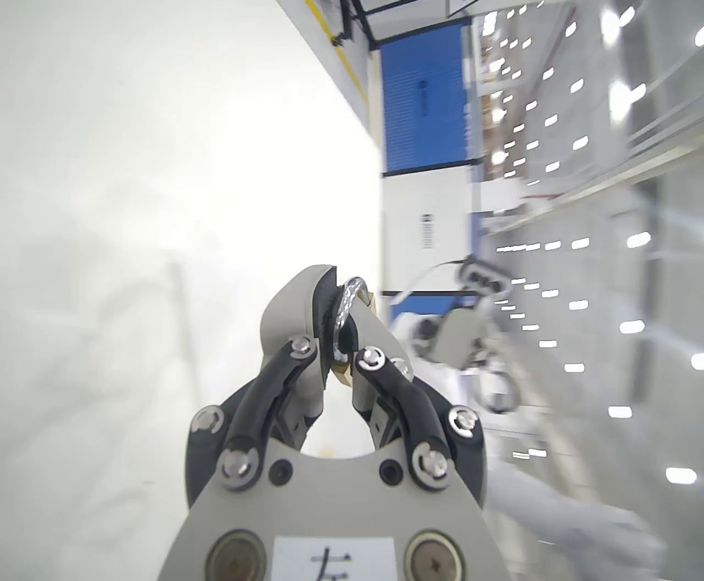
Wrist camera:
From where the picture was taken, the silver shackle seen at x=341, y=314 is about 10.7 centimeters away.
Seen from the camera, pixel x=91, y=395 lies at a depth of 13.1 centimeters.
From where the picture was taken, pixel x=88, y=163 is about 12.6 centimeters away.
Comparing pixel x=404, y=233 with pixel x=262, y=214, the object at greater depth is pixel x=404, y=233.
Depth-wise, of pixel x=454, y=76 and pixel x=533, y=290, the nearer is pixel x=454, y=76.
From the viewpoint of this photo, pixel x=204, y=44 is 18.3 centimeters away.
